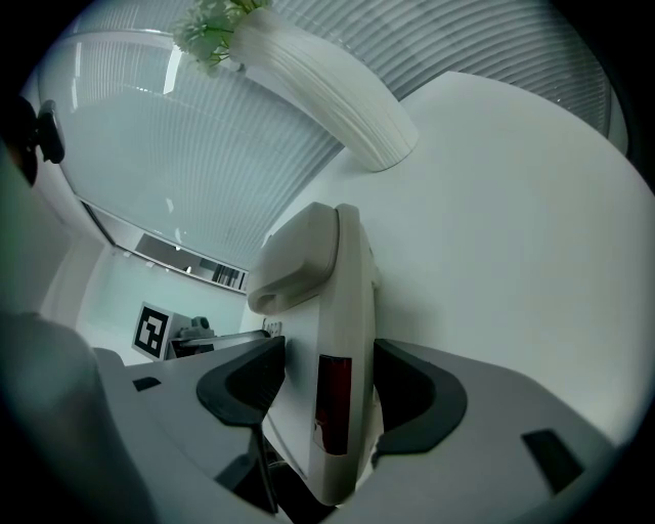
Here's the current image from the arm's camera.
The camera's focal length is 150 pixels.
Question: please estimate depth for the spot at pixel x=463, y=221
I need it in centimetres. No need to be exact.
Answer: 8 cm

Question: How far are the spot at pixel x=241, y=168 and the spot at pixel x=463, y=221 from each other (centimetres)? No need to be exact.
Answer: 53 cm

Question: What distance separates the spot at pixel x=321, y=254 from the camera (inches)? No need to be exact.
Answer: 3 in

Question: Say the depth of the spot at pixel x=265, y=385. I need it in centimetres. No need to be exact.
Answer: 6 cm

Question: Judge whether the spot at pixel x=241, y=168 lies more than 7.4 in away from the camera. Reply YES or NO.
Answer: YES

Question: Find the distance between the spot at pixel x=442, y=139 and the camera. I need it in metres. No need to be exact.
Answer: 0.11 m

